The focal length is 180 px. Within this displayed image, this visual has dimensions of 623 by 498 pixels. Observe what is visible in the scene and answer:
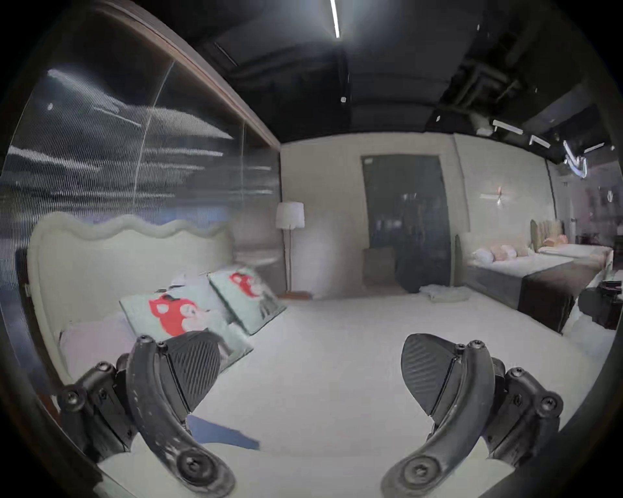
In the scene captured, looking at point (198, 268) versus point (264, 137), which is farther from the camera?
point (264, 137)

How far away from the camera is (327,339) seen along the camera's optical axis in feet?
2.549

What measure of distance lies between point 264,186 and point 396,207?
2034mm

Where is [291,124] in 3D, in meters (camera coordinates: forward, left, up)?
(2.962, 0.384, 2.339)

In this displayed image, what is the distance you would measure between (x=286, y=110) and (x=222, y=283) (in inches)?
139.91

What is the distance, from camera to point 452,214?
2.516 metres

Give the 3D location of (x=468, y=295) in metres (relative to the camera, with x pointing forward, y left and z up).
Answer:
(0.947, -1.073, -0.326)

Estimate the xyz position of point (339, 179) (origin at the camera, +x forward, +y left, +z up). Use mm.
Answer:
(2852, -445, 1134)

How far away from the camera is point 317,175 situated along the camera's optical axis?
9.567ft

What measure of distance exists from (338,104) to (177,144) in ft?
9.918

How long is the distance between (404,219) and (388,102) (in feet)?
5.941

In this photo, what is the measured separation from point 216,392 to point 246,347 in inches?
10.54

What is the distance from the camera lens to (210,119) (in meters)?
1.265

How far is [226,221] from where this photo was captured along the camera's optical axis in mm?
1561

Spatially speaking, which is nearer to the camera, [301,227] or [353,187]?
[301,227]

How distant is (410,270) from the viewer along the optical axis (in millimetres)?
2718

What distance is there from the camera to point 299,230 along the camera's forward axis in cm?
296.6

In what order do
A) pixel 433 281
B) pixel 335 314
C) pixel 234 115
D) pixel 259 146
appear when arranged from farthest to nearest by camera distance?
pixel 433 281, pixel 259 146, pixel 234 115, pixel 335 314

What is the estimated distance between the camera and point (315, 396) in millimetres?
430

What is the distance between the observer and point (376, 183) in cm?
275.0

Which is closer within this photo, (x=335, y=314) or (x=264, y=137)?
(x=335, y=314)

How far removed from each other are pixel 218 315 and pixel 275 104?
3927 mm

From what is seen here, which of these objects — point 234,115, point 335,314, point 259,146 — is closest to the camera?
point 335,314
